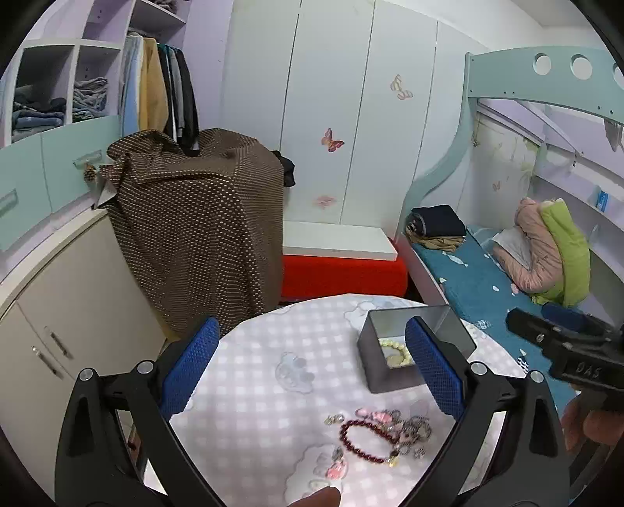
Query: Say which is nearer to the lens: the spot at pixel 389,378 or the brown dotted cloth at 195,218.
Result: the spot at pixel 389,378
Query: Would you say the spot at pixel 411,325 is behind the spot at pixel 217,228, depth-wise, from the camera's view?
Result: no
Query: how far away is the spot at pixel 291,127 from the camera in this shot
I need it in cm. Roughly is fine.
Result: 115 centimetres
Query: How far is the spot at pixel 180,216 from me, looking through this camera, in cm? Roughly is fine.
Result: 59 centimetres
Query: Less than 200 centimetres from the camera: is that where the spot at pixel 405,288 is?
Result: yes
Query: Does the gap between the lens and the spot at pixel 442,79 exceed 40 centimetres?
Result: yes
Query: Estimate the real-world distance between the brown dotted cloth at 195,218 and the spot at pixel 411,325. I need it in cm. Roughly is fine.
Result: 61 centimetres
